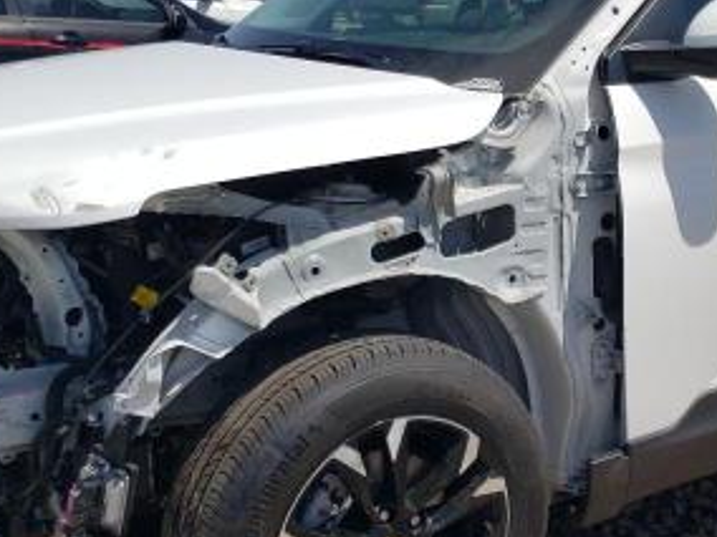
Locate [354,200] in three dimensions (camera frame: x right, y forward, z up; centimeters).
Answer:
(-1, 265, 15)

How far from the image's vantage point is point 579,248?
2.80 metres

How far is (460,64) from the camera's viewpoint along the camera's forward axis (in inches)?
113

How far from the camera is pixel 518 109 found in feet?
8.90

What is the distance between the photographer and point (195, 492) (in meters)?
2.48

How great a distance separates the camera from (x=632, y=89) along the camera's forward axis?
278 centimetres

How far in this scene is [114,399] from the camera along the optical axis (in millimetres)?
2448

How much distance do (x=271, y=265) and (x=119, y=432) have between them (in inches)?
16.9

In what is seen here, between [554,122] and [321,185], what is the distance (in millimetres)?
532

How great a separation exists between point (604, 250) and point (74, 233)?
3.84ft

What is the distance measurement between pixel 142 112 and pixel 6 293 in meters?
0.53

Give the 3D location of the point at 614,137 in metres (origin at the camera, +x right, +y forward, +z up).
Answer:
(0.58, 2.73, 0.30)

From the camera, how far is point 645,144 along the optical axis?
9.00ft

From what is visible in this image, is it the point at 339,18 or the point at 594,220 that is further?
the point at 339,18

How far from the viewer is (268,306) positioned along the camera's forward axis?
250cm

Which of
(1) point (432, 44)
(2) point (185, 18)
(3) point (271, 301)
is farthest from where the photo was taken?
(2) point (185, 18)

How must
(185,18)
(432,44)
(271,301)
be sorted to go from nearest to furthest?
(271,301), (432,44), (185,18)

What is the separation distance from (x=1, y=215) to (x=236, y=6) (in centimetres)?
974

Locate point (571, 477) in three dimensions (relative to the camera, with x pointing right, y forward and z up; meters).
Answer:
(0.52, 2.97, -0.51)

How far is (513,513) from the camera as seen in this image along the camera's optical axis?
2.77m

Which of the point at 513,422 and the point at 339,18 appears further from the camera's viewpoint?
the point at 339,18

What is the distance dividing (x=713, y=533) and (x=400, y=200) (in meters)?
1.64

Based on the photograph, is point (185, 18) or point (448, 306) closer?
point (448, 306)
